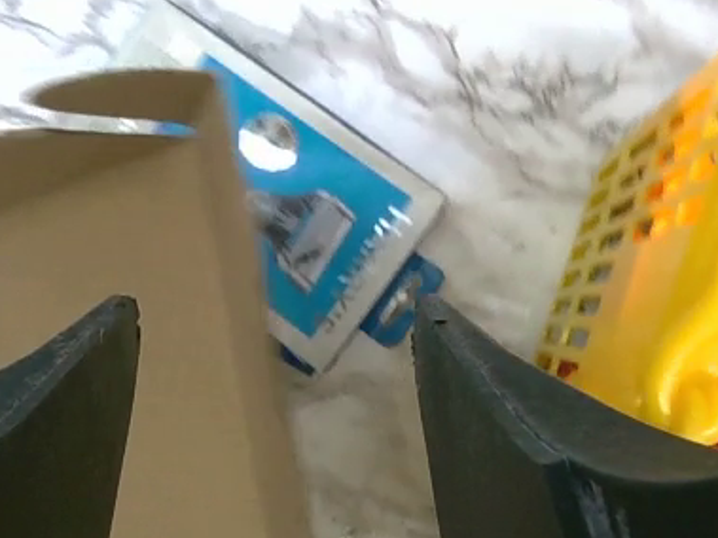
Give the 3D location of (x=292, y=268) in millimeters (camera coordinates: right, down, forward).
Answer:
(-35, -1, 388)

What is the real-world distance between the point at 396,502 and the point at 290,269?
0.142 metres

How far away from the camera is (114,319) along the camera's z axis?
14.6cm

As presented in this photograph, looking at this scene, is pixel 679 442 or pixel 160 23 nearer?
pixel 679 442

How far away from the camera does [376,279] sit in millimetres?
386

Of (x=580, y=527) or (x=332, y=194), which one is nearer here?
(x=580, y=527)

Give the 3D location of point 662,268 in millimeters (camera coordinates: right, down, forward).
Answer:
(98, -1, 250)

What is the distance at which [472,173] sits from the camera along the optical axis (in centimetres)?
41.8

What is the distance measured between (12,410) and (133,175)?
0.212 meters

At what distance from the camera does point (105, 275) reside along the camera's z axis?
12.24 inches

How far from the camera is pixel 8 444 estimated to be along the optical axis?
0.302 feet

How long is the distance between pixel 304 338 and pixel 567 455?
0.311 m

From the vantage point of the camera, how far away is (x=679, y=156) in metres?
0.279

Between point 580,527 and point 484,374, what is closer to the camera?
point 580,527

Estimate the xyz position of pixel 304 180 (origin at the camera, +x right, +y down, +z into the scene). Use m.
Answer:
(-0.029, -0.046, 0.387)

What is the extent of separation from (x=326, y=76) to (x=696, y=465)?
1.199ft

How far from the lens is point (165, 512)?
1.023 feet

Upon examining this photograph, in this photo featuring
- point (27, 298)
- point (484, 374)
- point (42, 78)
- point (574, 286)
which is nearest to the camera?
point (484, 374)

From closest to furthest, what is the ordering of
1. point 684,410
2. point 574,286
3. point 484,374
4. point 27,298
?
point 484,374
point 684,410
point 27,298
point 574,286

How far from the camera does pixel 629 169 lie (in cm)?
34.2

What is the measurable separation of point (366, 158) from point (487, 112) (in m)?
0.082

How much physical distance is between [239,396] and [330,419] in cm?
13.1

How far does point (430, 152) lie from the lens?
0.417 meters
